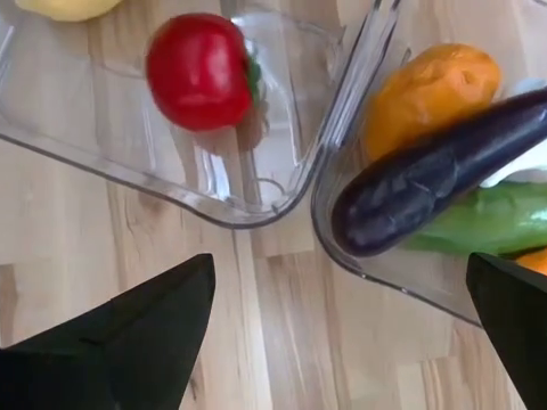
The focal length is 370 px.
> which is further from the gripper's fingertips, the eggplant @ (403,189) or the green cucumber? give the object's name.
The green cucumber
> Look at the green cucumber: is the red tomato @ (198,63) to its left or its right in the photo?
Left
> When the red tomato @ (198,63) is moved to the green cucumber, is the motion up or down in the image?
Down
